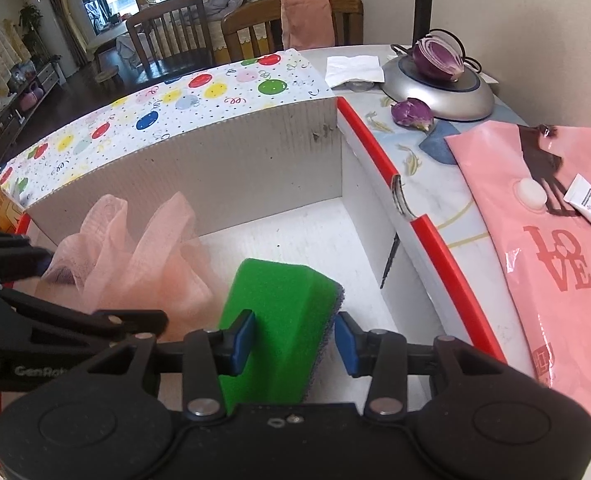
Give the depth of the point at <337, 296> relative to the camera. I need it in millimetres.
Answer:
143 millimetres
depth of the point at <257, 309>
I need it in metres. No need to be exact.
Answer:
0.14 metres
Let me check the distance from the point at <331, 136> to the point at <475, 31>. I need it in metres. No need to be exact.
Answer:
0.47 metres
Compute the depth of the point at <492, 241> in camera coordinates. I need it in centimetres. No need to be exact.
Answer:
24 centimetres
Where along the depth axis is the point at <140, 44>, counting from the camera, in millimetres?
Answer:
1302 millimetres
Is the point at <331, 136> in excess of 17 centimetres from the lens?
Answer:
yes
